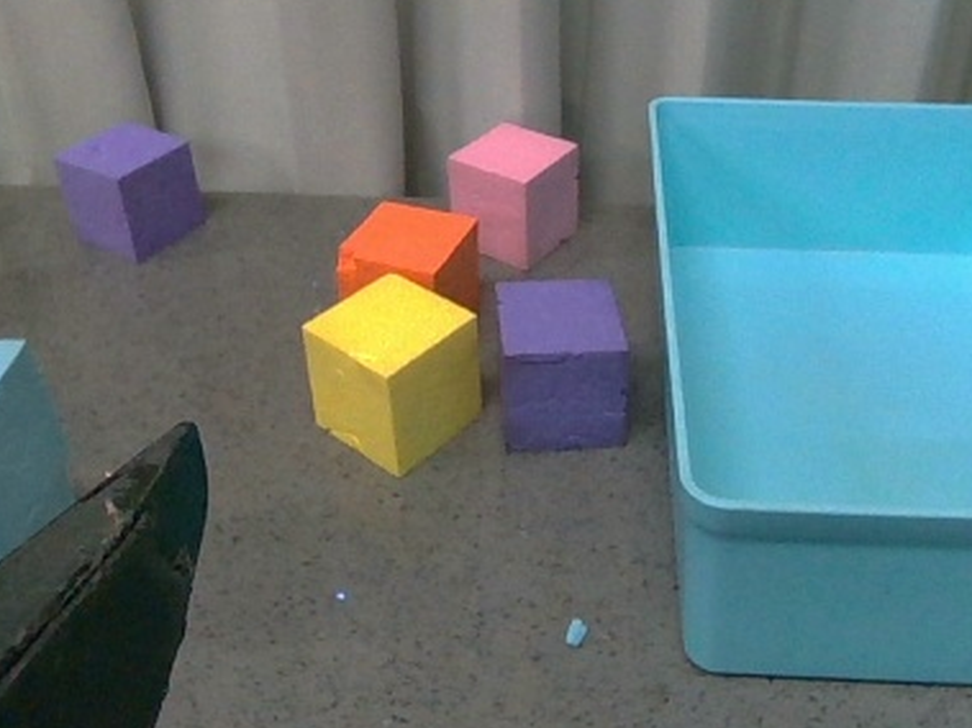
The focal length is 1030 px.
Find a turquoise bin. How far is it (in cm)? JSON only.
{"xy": [911, 288], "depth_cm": 60.8}
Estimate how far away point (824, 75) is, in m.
0.703
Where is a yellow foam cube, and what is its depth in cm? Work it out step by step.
Position in the image: (393, 357)
Opposite edges: (344, 301), (449, 440)
Apparent span = √((449 - 344)² + (440 - 301)²) = 174 px
Real span ≈ 8.3 cm
Distance from the camera = focal length × real span / apparent span = 1030 × 8.3 / 174 = 49.1 cm
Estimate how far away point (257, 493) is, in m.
0.469
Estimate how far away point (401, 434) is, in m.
0.465
